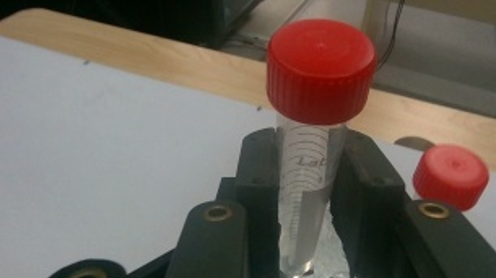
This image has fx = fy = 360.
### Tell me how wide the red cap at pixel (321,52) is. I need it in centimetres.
1.7

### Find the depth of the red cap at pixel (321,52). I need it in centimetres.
5.7

